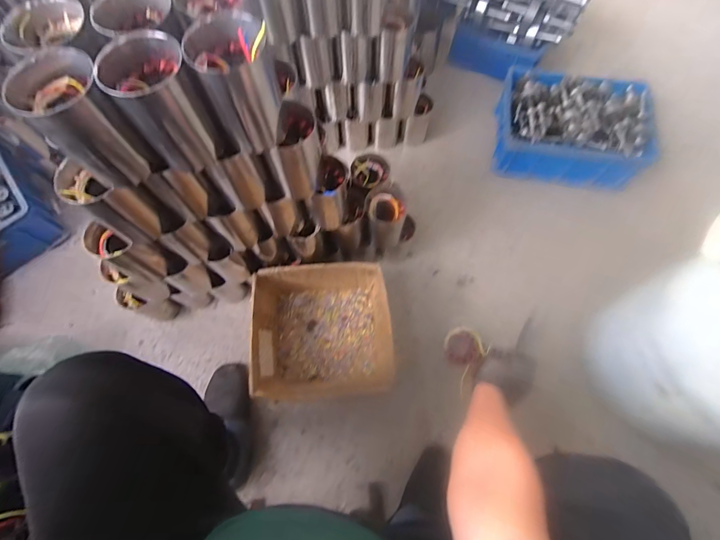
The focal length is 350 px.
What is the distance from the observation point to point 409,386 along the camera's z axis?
828mm

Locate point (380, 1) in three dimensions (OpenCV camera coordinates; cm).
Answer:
(4.1, -54.1, 71.3)

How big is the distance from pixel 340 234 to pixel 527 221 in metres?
0.557

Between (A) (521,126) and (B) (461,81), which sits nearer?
(A) (521,126)

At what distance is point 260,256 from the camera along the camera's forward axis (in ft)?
2.706

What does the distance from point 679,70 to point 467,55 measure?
2.306 ft

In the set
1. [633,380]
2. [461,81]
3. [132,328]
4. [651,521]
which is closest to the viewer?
[651,521]

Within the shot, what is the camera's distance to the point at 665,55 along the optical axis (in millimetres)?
1195

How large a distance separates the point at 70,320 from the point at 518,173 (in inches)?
50.10

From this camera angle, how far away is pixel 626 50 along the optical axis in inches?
48.67

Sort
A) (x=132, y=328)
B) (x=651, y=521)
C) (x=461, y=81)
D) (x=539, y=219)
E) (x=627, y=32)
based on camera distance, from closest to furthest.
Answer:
(x=651, y=521), (x=132, y=328), (x=539, y=219), (x=461, y=81), (x=627, y=32)

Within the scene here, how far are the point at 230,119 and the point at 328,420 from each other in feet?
2.182

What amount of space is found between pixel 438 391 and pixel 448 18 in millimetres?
1148

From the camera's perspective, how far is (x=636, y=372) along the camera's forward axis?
0.669 metres

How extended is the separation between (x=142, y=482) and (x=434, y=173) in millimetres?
936

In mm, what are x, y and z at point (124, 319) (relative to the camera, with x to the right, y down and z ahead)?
(-599, 125, 902)

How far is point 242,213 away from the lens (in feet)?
2.097

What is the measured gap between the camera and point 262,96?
0.434m

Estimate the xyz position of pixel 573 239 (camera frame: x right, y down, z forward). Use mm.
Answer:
(592, -84, 984)

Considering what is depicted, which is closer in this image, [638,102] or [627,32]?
[638,102]

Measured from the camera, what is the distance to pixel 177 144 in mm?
446

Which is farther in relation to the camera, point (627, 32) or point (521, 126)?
point (627, 32)

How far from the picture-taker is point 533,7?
37.63 inches
